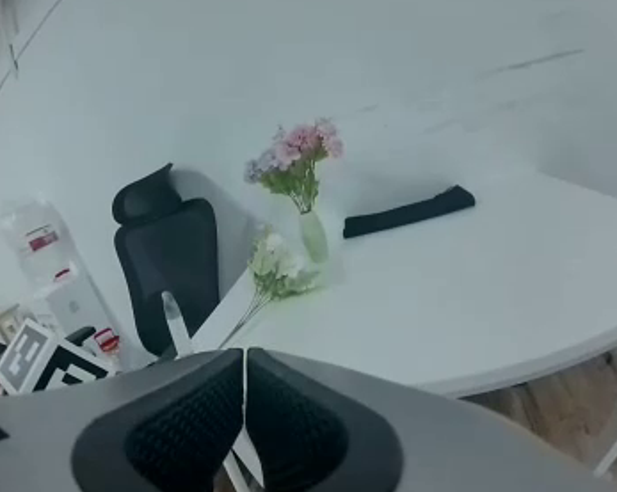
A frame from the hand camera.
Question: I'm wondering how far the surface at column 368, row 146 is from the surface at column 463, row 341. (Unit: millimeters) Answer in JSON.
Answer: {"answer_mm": 583}

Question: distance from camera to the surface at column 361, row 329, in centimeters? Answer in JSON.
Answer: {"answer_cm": 39.3}

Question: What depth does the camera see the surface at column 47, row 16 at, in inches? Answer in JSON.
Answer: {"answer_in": 24.4}

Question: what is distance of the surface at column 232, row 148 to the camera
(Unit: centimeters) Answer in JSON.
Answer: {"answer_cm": 79.4}

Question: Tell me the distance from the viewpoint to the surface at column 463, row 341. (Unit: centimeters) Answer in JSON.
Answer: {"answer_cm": 31.1}

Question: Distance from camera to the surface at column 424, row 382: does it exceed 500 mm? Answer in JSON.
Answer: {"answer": false}

